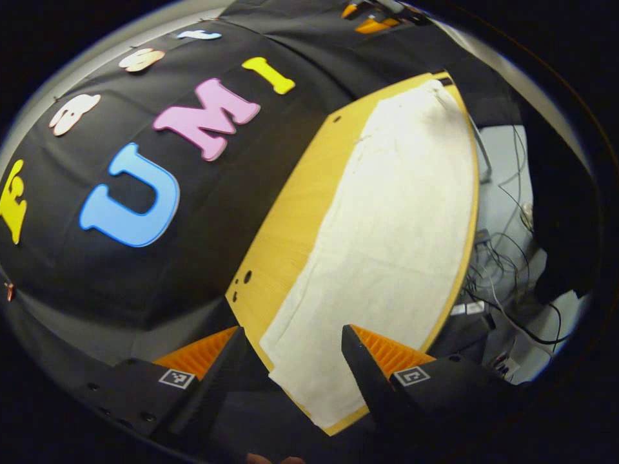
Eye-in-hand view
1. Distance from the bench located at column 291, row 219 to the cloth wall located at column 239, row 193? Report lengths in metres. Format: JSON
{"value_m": 0.243}
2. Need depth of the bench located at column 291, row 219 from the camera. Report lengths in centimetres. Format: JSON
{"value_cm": 69.5}
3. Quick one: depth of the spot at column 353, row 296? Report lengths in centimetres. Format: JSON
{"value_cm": 32.2}
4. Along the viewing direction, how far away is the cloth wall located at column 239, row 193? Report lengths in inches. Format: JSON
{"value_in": 29.4}
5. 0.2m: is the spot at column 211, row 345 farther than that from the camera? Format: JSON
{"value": false}
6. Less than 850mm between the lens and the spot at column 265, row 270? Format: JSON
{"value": true}
